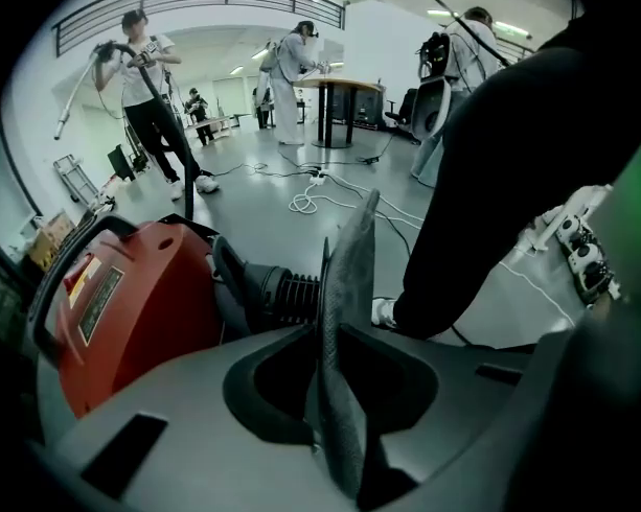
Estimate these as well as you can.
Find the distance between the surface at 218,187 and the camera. 1.085 metres
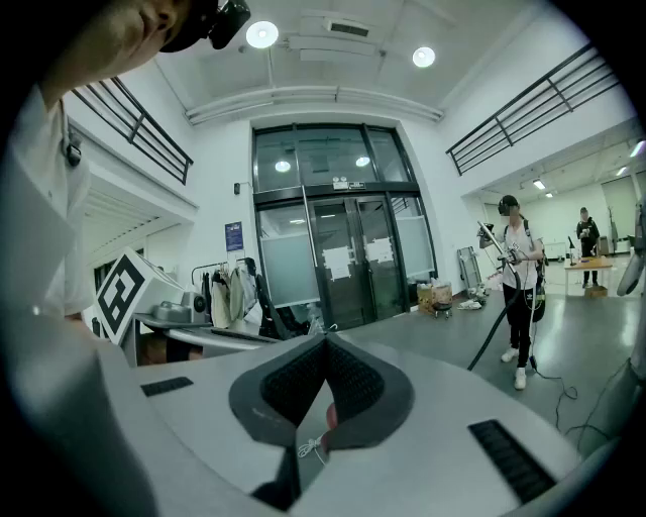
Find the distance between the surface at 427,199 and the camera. 2.929 metres
